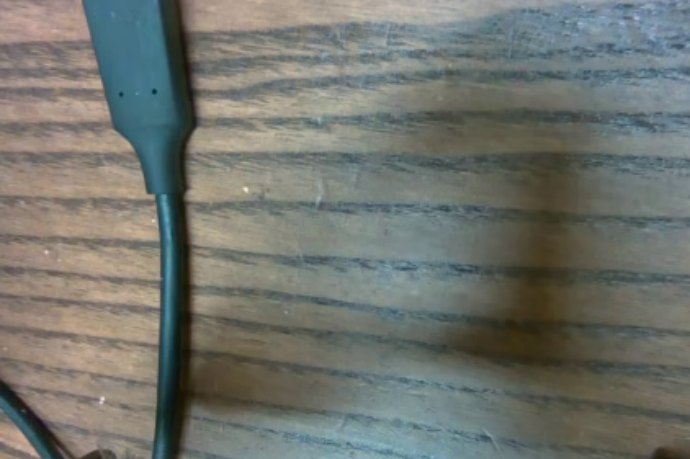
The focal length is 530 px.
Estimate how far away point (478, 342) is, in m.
0.098
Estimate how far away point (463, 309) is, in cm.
9.7
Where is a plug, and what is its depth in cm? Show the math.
Position in the image: (151, 23)
Edges: (106, 99), (187, 87)
Size in pixels = sqrt((187 - 106)^2 + (99 - 87)^2) = 82 px
True size: about 1.4 cm
Depth = focal length * true size / size in pixels = 530 * 1.4 / 82 = 9.0 cm
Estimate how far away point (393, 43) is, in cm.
9.1
